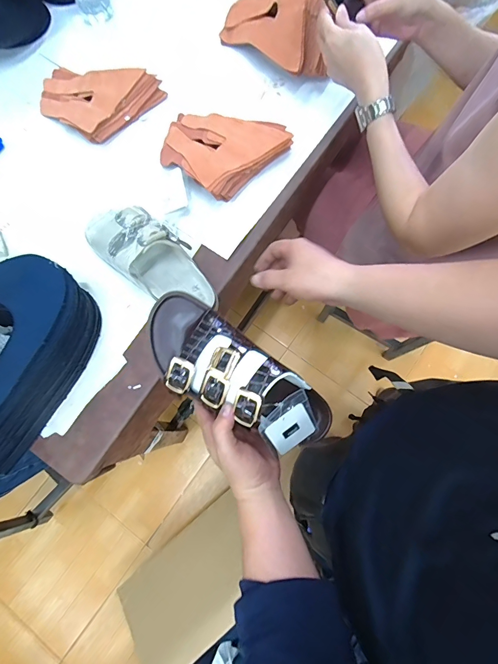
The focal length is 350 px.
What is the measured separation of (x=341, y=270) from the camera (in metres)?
0.375

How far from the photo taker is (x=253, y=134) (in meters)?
0.543

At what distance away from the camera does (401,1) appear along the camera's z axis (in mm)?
488

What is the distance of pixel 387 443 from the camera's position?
0.381m

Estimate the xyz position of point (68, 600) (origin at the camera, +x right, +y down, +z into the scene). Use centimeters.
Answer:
(-55.3, 82.4, 109.0)

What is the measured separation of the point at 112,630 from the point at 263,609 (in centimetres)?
109.0

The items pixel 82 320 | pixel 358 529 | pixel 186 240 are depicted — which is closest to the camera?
pixel 358 529

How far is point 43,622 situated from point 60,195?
1238 millimetres

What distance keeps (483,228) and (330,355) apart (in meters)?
0.848

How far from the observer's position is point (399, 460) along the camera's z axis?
34.3cm

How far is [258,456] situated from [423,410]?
0.607 feet

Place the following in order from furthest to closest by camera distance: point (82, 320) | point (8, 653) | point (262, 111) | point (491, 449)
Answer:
point (8, 653), point (262, 111), point (82, 320), point (491, 449)

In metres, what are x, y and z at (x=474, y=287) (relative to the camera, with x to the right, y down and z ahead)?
(0.192, -0.038, 0.302)

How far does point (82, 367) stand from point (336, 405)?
92.2 cm

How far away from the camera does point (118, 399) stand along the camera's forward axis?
0.506 meters

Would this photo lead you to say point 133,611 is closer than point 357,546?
No

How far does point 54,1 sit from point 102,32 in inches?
4.03

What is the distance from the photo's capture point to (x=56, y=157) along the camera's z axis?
61.6cm

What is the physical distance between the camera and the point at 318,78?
0.605 m

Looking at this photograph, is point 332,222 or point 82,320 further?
point 332,222

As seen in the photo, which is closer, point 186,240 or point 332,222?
point 186,240

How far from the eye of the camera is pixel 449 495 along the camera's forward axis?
0.264m

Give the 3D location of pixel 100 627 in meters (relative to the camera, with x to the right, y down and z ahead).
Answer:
(-0.447, 0.893, 1.071)
